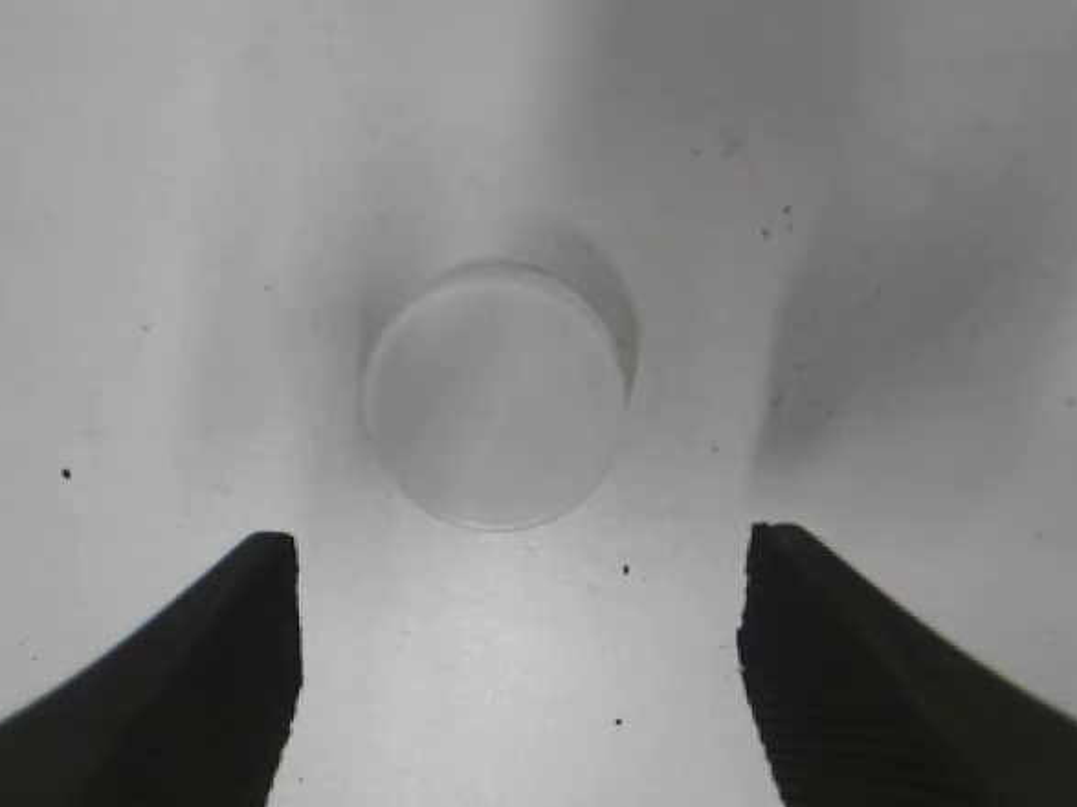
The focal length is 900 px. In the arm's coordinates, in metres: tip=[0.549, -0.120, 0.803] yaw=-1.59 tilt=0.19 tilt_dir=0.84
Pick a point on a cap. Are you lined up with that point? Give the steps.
Cap: pixel (498, 395)
Spot straight below the gripper: (540, 530)
Error right in the picture ≈ -0.007 m
Error up in the picture ≈ 0.021 m
Picture right, in the arm's axes = (cos(yaw), sin(yaw)) = (cos(-1.59), sin(-1.59)) = (-0.019, -1.000)
Picture up, in the arm's axes = (-sin(yaw), cos(yaw)) = (1.000, -0.019)
Move = error right × picture right + error up × picture up = -0.007 × (-0.019, -1.000) + 0.021 × (1.000, -0.019) = (0.021, 0.007) m
New position = tip + move = (0.549, -0.120) + (0.021, 0.007) = (0.570, -0.113) m
Distance to move = √(0.021² + 0.007²) = 0.022 m
Lined up (within 0.02 m)? 0.022 ≥ 0.02, so no
